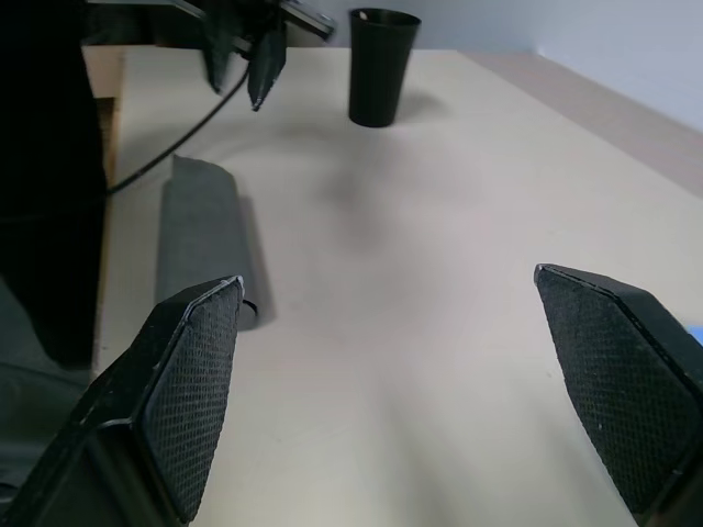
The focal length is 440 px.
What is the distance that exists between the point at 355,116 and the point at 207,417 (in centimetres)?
49.4

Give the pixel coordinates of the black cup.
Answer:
(383, 66)

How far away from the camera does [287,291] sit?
0.304 m

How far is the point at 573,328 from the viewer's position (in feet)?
0.281

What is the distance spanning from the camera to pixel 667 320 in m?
0.069

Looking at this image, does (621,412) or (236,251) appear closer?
(621,412)

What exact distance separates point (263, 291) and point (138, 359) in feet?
0.783

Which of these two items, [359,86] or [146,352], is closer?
[146,352]

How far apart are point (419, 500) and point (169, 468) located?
0.177 m

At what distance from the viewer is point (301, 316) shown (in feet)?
0.947

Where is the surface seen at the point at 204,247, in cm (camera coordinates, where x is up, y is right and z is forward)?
(1.2, -9.4, 29.2)

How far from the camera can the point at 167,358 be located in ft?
0.212

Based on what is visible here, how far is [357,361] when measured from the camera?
266mm

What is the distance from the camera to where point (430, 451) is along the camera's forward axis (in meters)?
0.225

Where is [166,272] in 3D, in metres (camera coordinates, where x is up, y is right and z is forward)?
(-0.005, -0.113, 0.276)

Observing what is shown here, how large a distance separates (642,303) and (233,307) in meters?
0.079

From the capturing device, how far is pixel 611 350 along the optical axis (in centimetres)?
7.4

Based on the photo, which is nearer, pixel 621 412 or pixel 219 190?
pixel 621 412
